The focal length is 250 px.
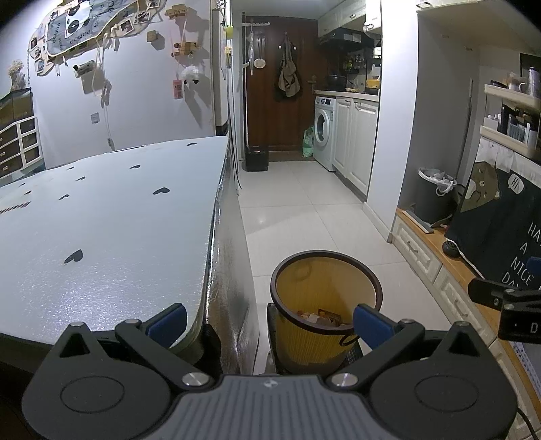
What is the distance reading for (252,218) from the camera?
179.3 cm

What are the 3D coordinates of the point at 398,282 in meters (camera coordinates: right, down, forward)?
(0.695, 0.190, 1.239)

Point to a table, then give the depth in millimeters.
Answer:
(101, 220), 286 millimeters

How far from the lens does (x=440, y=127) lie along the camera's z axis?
106.8cm

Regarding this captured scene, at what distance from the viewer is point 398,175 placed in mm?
1347

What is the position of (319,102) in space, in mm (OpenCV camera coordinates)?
(564, -1669, 2530)

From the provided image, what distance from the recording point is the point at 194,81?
0.957m

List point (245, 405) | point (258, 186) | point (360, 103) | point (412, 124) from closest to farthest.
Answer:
1. point (245, 405)
2. point (412, 124)
3. point (360, 103)
4. point (258, 186)

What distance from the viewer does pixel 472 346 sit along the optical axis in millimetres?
65

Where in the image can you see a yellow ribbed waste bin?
(321, 325)

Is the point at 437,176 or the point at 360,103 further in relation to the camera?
the point at 360,103

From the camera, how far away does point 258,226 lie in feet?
5.571

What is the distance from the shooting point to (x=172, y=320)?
11.9 centimetres

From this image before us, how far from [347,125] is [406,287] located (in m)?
1.554

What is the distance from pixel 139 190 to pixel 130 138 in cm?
100.1

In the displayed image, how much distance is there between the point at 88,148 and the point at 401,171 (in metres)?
1.817

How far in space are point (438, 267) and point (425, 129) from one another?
29.91 inches

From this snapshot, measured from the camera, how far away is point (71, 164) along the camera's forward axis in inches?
24.35
